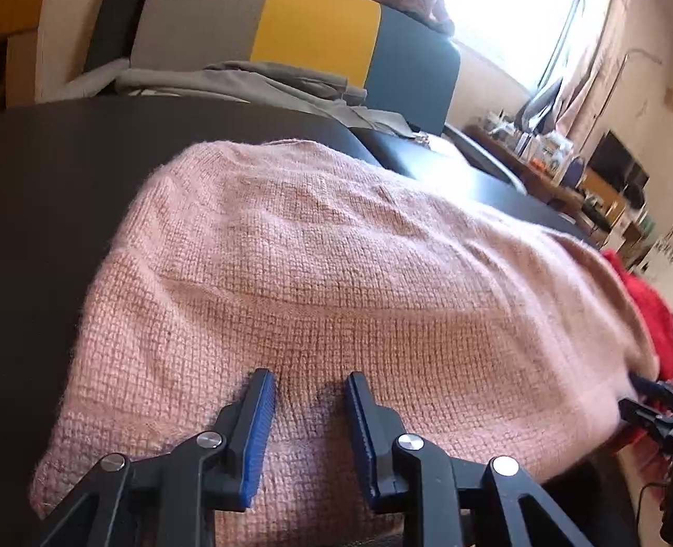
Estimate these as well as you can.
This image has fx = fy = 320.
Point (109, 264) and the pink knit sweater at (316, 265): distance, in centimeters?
~9 centimeters
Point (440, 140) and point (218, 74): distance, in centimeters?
~76 centimeters
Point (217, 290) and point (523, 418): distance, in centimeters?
~15 centimeters
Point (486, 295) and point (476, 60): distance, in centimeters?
~161 centimeters
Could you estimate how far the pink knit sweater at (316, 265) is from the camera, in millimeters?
~146 millimeters
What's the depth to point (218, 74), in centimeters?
~68 centimeters
